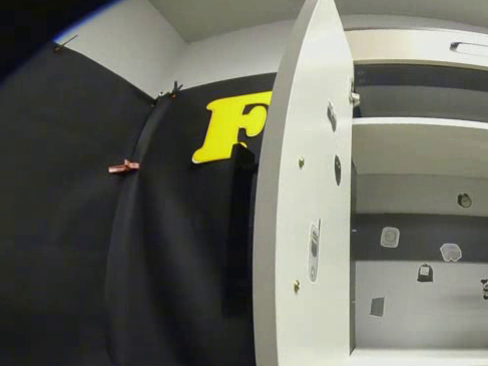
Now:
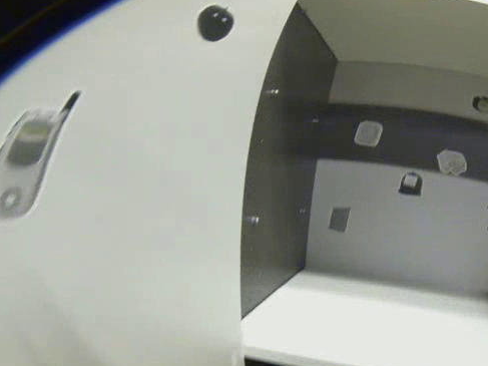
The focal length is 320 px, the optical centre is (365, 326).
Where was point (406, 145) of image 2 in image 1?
[417, 243]
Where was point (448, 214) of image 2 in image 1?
[454, 291]
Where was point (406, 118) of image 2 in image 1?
[413, 221]
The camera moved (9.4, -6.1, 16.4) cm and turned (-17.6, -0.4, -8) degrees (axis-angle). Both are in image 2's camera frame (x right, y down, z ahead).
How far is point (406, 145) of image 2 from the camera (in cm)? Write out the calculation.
Match in image 1: (417, 243)
Lens distortion: too large to triangulate
Depth by eye ≈ 42.4 cm
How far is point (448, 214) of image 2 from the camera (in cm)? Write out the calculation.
Match in image 1: (454, 291)
Lens distortion: too large to triangulate
Depth by eye ≈ 46.4 cm
